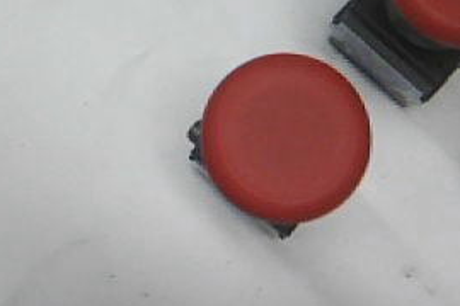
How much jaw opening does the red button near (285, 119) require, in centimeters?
3.8cm
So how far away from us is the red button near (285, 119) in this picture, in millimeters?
185mm
